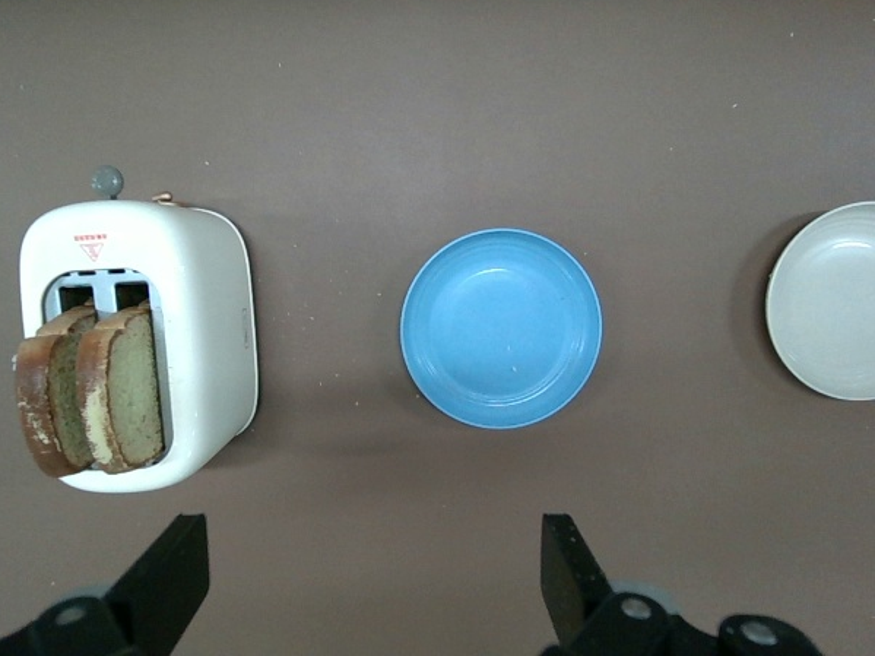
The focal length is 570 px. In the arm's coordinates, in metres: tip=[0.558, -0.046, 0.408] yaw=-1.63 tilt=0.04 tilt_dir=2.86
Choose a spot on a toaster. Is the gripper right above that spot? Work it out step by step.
Toaster: at (117, 254)
Going straight down, the gripper lands at: (405, 325)
Gap right in the image: about -0.207 m
Gap up in the image: about 0.076 m
Image right, in the arm's axes = (cos(yaw), sin(yaw)) = (cos(-1.63), sin(-1.63)) = (-0.059, -0.998)
Image up, in the arm's axes = (-sin(yaw), cos(yaw)) = (0.998, -0.059)
Move = gap right * image right + gap up * image up = -0.207 * (-0.059, -0.998) + 0.076 * (0.998, -0.059) = (0.088, 0.202) m
New position = tip + move = (0.558, -0.046) + (0.088, 0.202) = (0.646, 0.156) m
Distance to move = sqrt(0.088^2 + 0.202^2) = 0.220 m
Lined up (within 0.02 m)? 0.220 >= 0.02, so no
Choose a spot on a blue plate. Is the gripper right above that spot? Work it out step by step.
Blue plate: at (500, 316)
Going straight down, the gripper lands at: (405, 325)
Gap right in the image: about 0.095 m
Gap up in the image: about 0.006 m
Image right, in the arm's axes = (cos(yaw), sin(yaw)) = (cos(-1.63), sin(-1.63)) = (-0.059, -0.998)
Image up, in the arm's axes = (-sin(yaw), cos(yaw)) = (0.998, -0.059)
Move = gap right * image right + gap up * image up = 0.095 * (-0.059, -0.998) + 0.006 * (0.998, -0.059) = (0.000, -0.095) m
New position = tip + move = (0.558, -0.046) + (0.000, -0.095) = (0.558, -0.141) m
Distance to move = sqrt(0.000^2 + (-0.095)^2) = 0.095 m
Lined up (within 0.02 m)? 0.095 >= 0.02, so no
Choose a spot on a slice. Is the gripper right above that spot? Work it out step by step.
Slice: at (46, 363)
Going straight down, the gripper lands at: (405, 325)
Gap right in the image: about -0.225 m
Gap up in the image: about 0.010 m (as if seen from straight overhead; perspective puts the point's pixel below the landing spot)
Image right, in the arm's axes = (cos(yaw), sin(yaw)) = (cos(-1.63), sin(-1.63)) = (-0.059, -0.998)
Image up, in the arm's axes = (-sin(yaw), cos(yaw)) = (0.998, -0.059)
Move = gap right * image right + gap up * image up = -0.225 * (-0.059, -0.998) + 0.010 * (0.998, -0.059) = (0.023, 0.224) m
New position = tip + move = (0.558, -0.046) + (0.023, 0.224) = (0.581, 0.178) m
Distance to move = sqrt(0.023^2 + 0.224^2) = 0.225 m
Lined up (within 0.02 m)? 0.225 >= 0.02, so no
